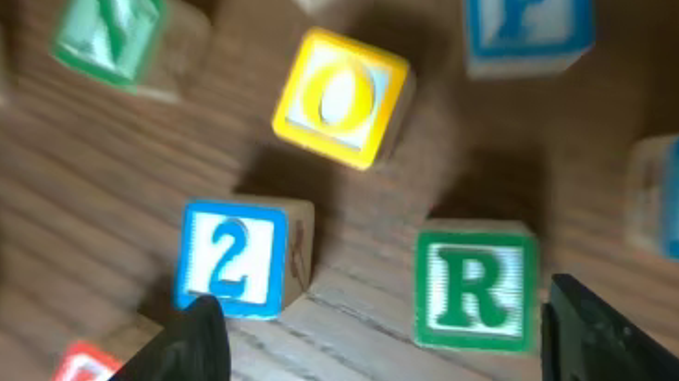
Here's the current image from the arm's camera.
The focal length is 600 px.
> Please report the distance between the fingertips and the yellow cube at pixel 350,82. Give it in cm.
8.0 centimetres.
